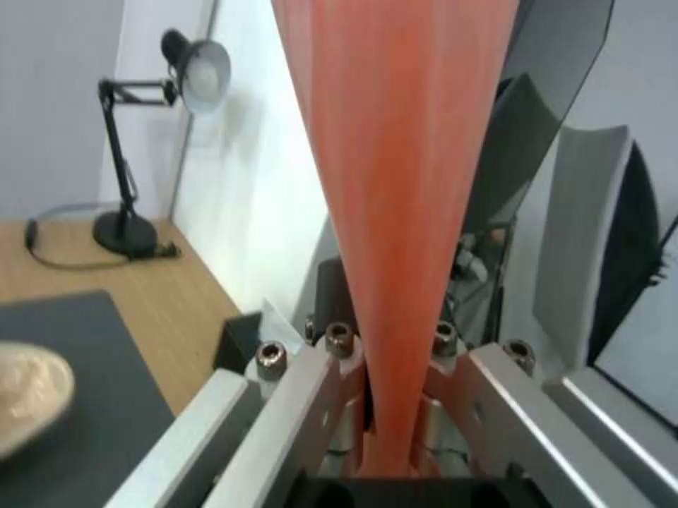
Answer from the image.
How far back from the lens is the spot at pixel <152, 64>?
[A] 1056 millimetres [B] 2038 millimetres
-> [A] 1056 millimetres
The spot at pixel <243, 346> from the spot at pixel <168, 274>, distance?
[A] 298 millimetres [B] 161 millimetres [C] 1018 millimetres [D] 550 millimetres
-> [A] 298 millimetres
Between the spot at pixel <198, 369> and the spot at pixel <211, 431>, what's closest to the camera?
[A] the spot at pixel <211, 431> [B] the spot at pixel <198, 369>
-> [A] the spot at pixel <211, 431>
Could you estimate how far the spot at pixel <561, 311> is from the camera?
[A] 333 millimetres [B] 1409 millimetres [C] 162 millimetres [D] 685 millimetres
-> [B] 1409 millimetres
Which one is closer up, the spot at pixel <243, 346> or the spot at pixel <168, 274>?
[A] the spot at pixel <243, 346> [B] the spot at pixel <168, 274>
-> [A] the spot at pixel <243, 346>
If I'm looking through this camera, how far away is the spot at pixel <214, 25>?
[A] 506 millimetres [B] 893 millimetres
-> [B] 893 millimetres
